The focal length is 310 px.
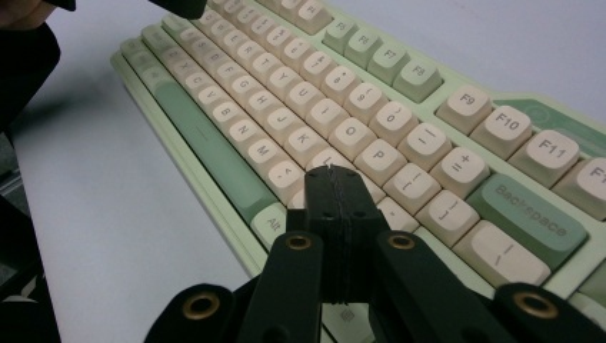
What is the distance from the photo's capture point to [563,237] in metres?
0.107

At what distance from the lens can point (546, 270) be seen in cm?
10.6

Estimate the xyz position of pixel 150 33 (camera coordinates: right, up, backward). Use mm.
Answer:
(-115, 105, -235)

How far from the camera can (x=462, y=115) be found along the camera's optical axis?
138mm

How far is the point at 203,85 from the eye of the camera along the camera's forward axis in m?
0.192

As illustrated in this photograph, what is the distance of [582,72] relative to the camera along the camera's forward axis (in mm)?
181

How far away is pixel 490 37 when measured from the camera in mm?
209

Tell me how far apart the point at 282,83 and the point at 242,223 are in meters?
0.083

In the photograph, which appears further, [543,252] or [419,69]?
[419,69]

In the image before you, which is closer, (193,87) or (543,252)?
(543,252)

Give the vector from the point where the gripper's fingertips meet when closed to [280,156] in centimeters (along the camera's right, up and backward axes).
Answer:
(-2.0, 1.4, -4.3)

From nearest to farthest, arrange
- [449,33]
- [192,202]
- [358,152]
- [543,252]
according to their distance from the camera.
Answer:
[543,252] → [358,152] → [192,202] → [449,33]

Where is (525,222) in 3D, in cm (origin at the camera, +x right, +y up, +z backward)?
(8.1, -1.9, -11.2)

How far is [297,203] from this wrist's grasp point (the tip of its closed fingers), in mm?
29

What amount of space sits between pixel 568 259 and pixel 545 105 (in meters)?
0.070

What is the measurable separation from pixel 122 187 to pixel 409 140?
17.6cm

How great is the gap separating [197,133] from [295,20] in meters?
0.101

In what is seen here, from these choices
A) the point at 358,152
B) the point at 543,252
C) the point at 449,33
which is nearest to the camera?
the point at 543,252

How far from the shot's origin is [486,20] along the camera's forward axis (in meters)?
0.218

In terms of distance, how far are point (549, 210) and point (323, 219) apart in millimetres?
92

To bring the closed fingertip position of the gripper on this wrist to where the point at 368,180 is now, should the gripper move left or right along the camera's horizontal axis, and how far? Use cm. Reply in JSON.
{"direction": "right", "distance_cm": 2.1}

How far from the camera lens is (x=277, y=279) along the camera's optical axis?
0.058m

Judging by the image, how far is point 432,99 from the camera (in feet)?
0.509

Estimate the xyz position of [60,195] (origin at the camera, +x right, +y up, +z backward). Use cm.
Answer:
(-16.0, -1.6, -20.4)

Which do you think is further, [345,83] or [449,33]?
[449,33]

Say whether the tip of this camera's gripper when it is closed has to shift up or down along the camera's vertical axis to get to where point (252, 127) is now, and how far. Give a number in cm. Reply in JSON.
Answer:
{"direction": "up", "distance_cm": 3.0}

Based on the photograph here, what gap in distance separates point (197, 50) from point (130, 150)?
0.272 feet
